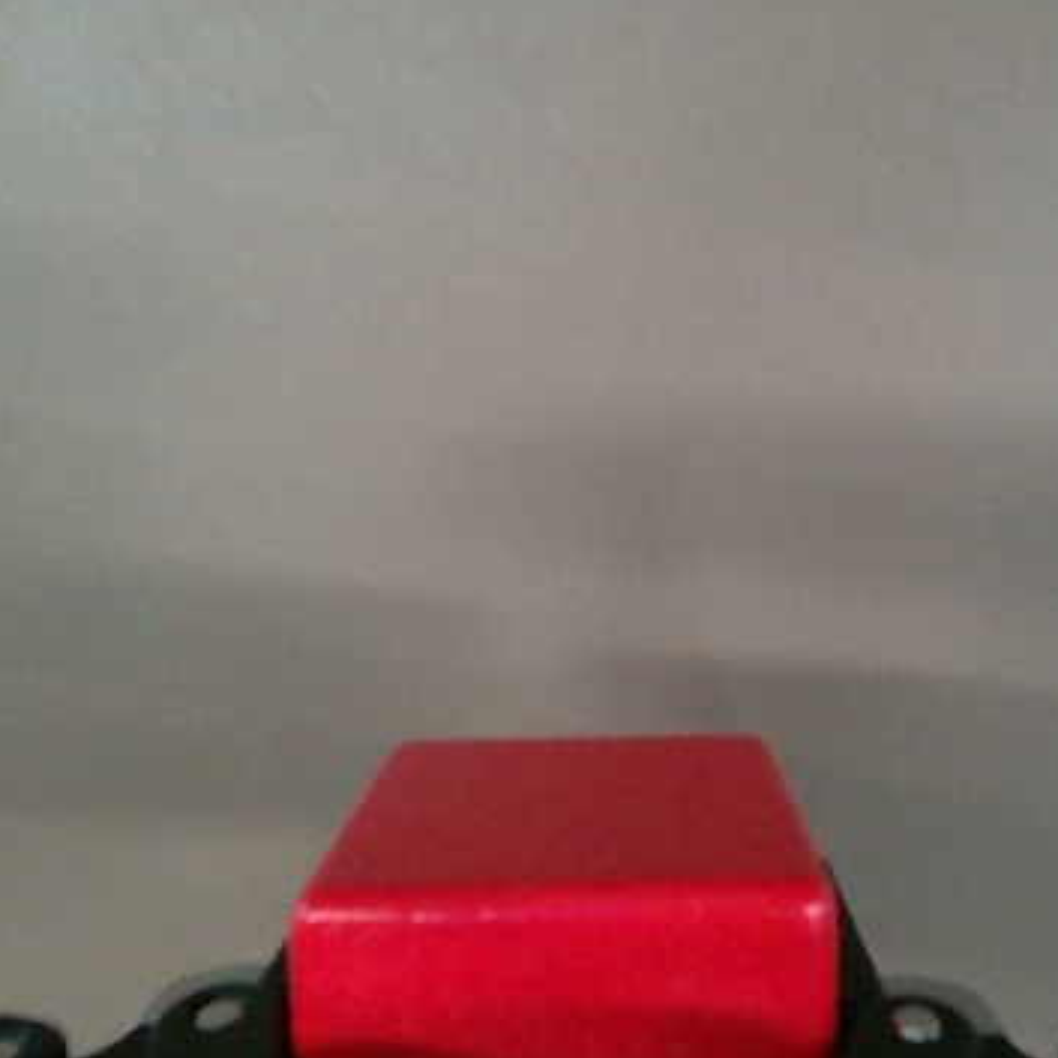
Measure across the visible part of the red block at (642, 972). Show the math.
True size ≈ 5.3 cm
Edge pixels: (292, 972), (834, 972)
Apparent size = 834 − 292 = 542 px
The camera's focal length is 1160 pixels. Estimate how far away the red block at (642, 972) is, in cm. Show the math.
Depth = focal length × true size ÷ apparent size = 1160 × 5.3 ÷ 542 = 11.3 cm
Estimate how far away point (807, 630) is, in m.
0.240
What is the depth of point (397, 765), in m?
0.149
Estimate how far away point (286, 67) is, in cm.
21.3
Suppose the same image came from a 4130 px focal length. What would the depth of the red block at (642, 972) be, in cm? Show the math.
Depth = focal length × true size ÷ apparent size = 4130 × 5.3 ÷ 542 = 40.4 cm
